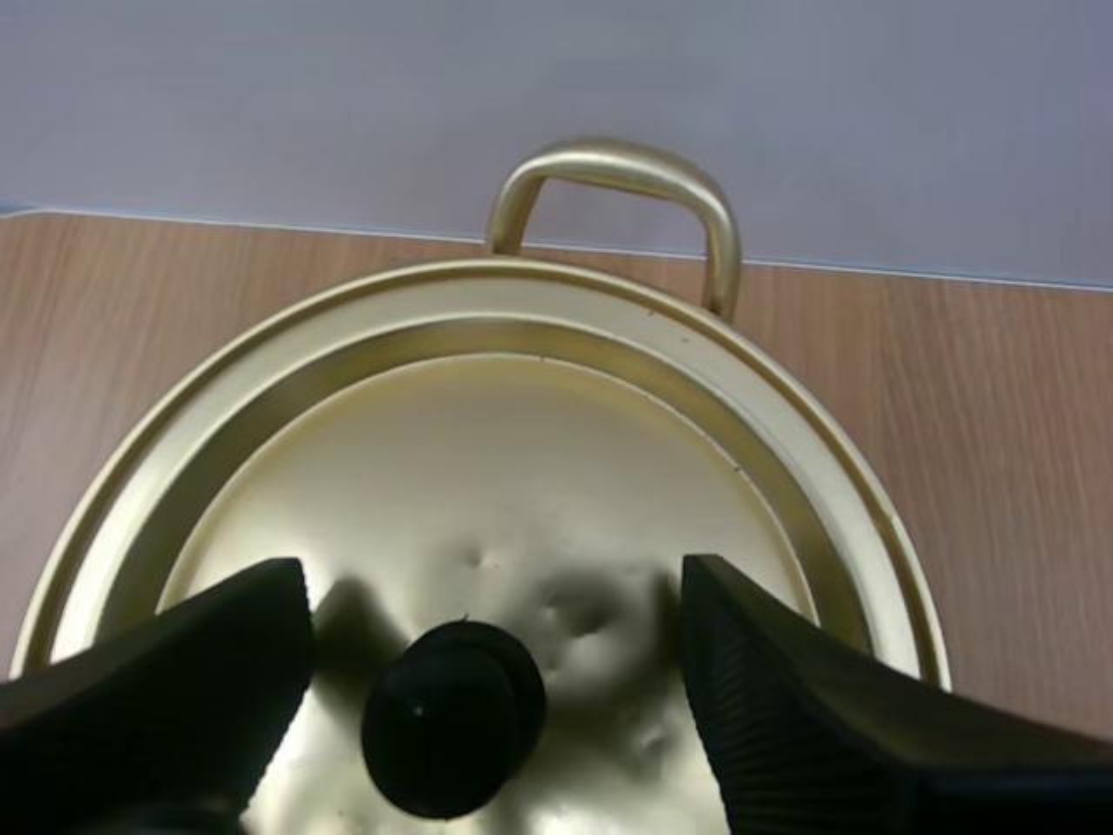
Could you tell me whether the black knob would fit into a gap 2 cm wide? Write 1 for yes and 0 for no. 0
I want to know how far the black knob is from the camera. (in cm) 9.8 cm
